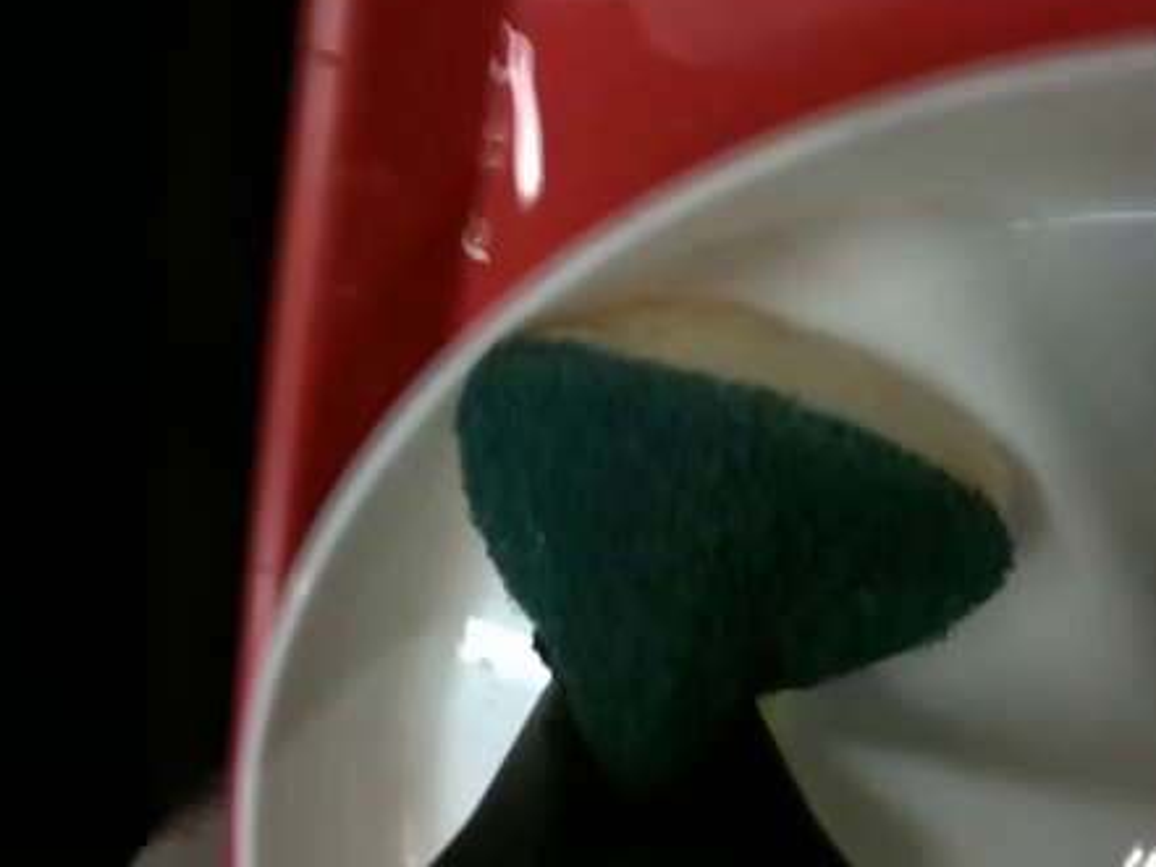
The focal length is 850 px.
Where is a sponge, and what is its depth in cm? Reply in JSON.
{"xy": [735, 491], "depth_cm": 6.9}
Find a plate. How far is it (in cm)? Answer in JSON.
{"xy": [1149, 237], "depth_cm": 7.8}
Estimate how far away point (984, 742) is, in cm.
9.4
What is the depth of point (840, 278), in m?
0.08
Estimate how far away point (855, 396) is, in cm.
8.2
